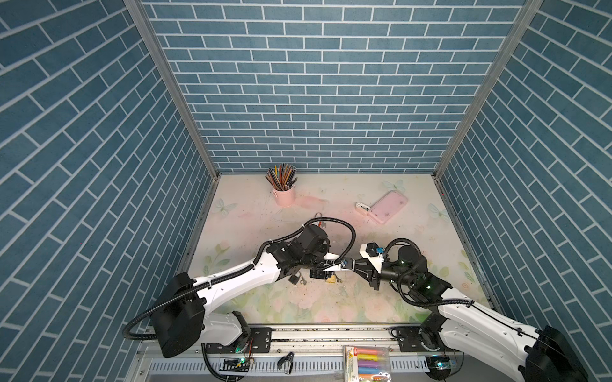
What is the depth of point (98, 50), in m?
0.60
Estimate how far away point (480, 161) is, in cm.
95.7
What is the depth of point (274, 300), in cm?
83.3
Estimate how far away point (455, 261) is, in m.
0.94
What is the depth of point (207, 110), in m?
0.99
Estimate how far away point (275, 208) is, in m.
1.10
